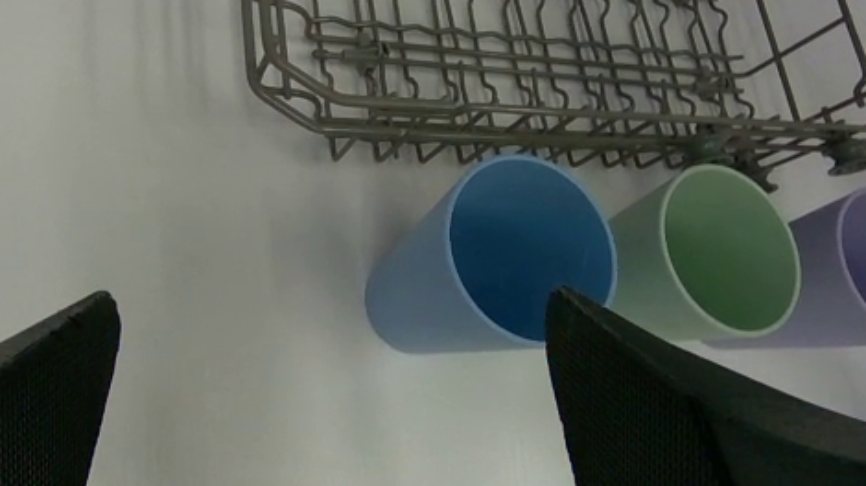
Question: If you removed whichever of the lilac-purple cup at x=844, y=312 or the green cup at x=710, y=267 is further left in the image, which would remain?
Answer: The lilac-purple cup.

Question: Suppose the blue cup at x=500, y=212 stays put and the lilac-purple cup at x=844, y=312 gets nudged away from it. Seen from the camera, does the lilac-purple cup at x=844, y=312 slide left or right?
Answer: Right.

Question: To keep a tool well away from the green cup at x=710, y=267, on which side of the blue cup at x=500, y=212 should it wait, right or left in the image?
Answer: Left.

